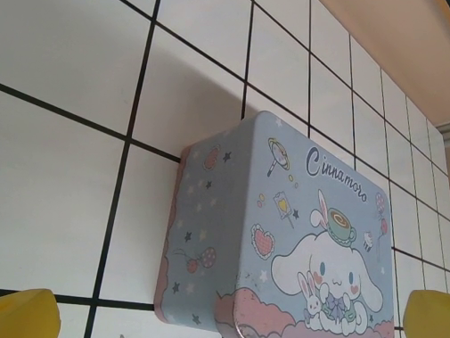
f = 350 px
Distance the end effector must still advance to draw even with the pale blue cartoon box at (276, 260)? No need to be exact.
Answer: Counting only the direction the gripper points, the pale blue cartoon box at (276, 260) is ahead of the jaw tips by 0.08 m.
Checking alignment with the pale blue cartoon box at (276, 260): does the arm go left or right?
Answer: With the gripper as reference, the pale blue cartoon box at (276, 260) sits to the right.
